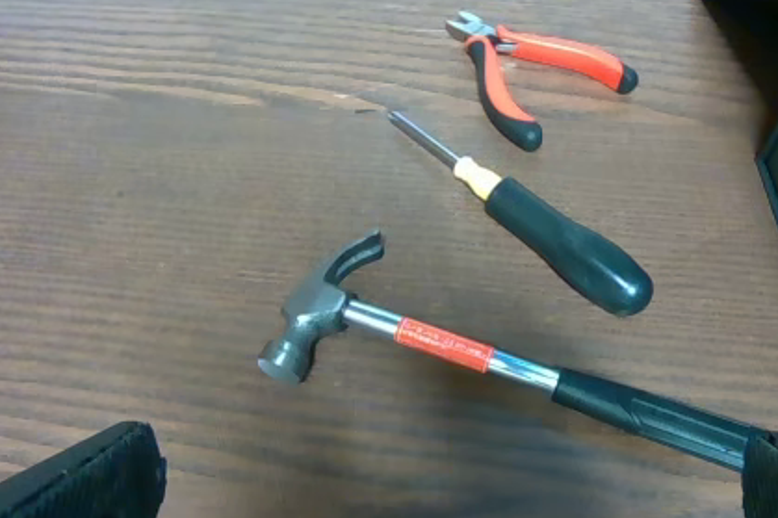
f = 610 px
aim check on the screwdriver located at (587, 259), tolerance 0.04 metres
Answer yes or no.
No.
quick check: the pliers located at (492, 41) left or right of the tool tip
Easy: right.
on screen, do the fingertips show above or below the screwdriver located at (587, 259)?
In the photo, the fingertips are below the screwdriver located at (587, 259).
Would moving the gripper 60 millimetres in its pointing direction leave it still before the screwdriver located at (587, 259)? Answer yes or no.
Yes.
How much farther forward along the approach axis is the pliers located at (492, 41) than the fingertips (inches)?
Roughly 11 inches ahead of the tips.
